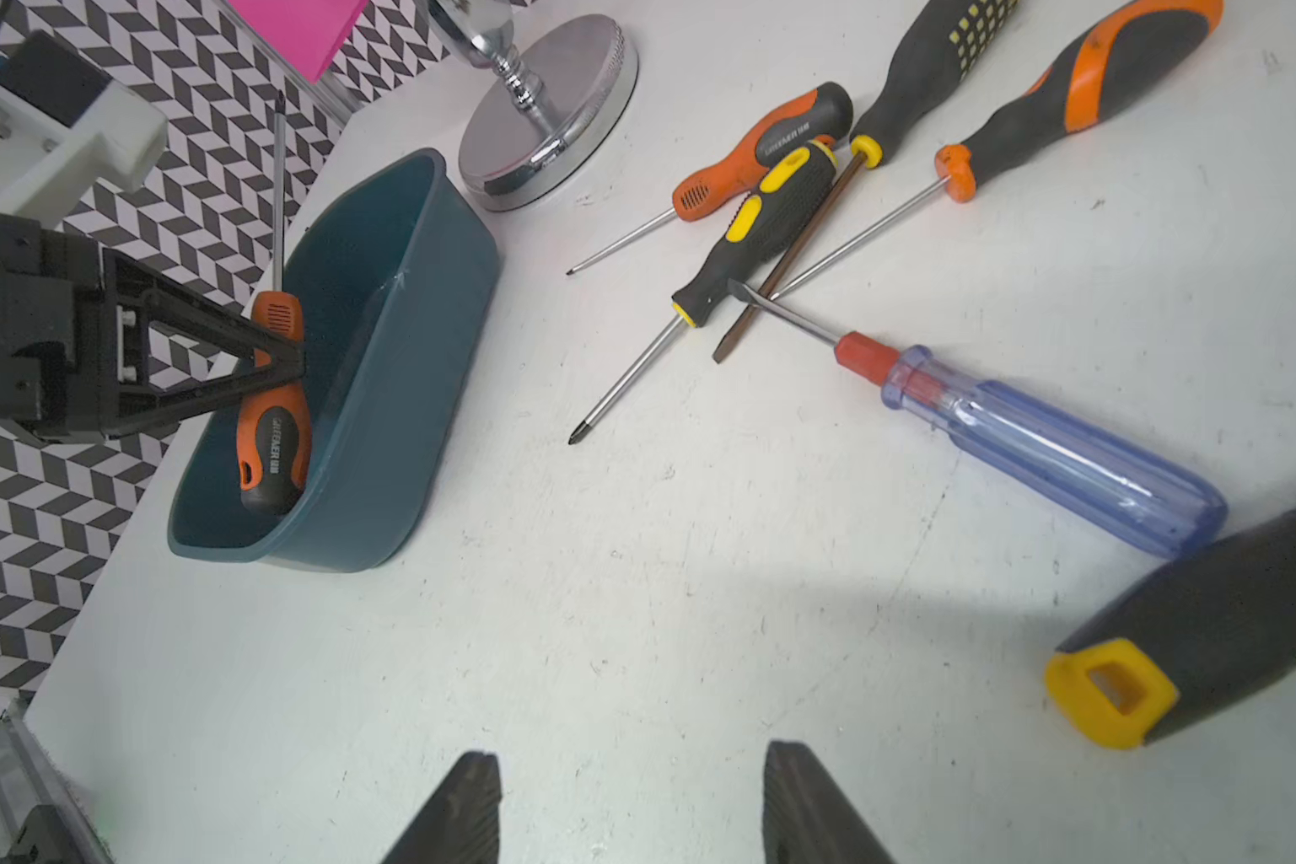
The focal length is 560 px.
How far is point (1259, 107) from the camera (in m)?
0.163
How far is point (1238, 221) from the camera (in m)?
0.154
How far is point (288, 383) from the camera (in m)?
0.284
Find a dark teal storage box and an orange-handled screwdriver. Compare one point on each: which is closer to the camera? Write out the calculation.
Dark teal storage box: pixel (410, 340), depth ≈ 28.6 cm
Orange-handled screwdriver: pixel (814, 115), depth ≈ 22.9 cm
Comparison: 22.9 < 28.6
Answer: orange-handled screwdriver
